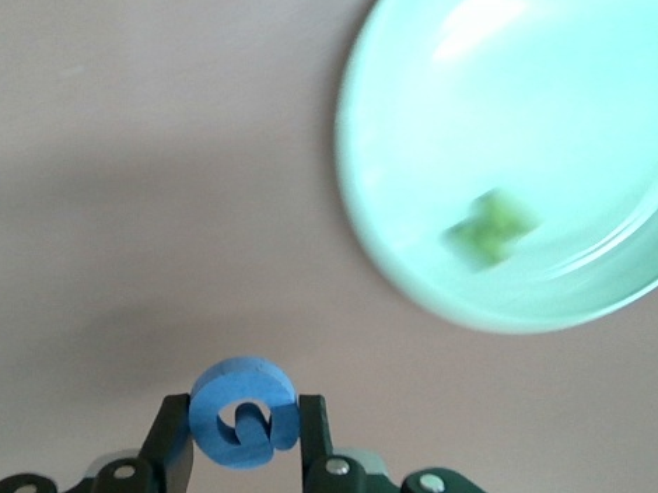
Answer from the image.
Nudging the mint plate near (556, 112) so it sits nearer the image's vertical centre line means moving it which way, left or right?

left

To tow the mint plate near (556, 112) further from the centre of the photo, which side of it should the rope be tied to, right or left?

right

